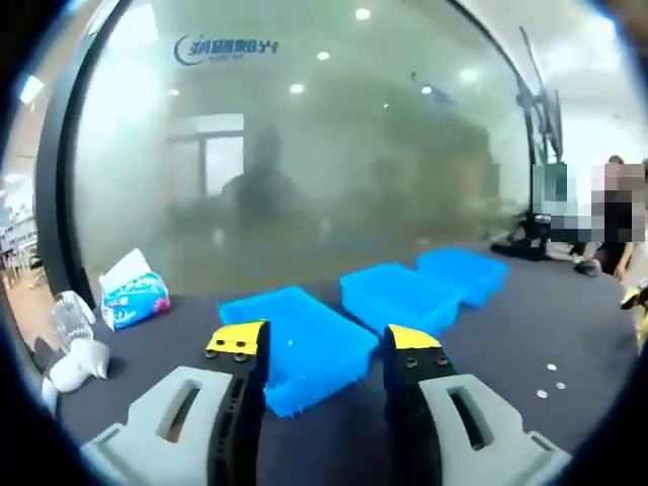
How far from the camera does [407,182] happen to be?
0.541 metres

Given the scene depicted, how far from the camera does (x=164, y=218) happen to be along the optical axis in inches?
12.65

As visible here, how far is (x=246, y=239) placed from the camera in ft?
1.312

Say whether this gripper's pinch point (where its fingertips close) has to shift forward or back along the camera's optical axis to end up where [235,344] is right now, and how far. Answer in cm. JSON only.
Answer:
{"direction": "back", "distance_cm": 4.5}

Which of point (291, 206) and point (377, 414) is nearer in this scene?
point (377, 414)

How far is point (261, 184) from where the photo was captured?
39.4 centimetres

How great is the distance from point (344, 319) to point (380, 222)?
345 millimetres

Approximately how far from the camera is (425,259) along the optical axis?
1.368 ft

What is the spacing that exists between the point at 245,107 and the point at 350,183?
0.284 metres

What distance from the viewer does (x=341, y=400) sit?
17.2 cm

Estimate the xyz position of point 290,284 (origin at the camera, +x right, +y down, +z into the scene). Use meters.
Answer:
(-0.088, 0.100, 0.454)

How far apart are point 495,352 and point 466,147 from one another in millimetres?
723

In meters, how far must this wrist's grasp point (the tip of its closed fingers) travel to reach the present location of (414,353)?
0.060

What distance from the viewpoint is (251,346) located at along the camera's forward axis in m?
0.079

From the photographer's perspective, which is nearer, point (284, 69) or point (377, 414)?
point (377, 414)

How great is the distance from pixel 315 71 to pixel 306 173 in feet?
0.834

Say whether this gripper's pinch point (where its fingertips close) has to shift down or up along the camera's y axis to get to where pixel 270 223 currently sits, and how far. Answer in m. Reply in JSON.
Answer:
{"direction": "up", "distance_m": 0.079}

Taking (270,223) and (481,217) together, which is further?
(481,217)

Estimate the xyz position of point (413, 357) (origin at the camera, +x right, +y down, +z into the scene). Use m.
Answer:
(0.035, 0.051, 0.075)

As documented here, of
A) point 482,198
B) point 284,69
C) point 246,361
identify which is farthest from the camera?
point 482,198

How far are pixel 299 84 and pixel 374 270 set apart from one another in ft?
1.369

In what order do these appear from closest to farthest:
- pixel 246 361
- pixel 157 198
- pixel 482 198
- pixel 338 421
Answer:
pixel 246 361 < pixel 338 421 < pixel 157 198 < pixel 482 198

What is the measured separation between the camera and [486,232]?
79.2cm

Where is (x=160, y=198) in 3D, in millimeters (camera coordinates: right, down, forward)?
(-326, -74, 311)

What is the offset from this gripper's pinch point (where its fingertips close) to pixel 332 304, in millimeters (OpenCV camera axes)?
(6, 66, 242)

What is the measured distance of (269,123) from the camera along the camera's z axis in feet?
1.229

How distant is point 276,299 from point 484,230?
3.004ft
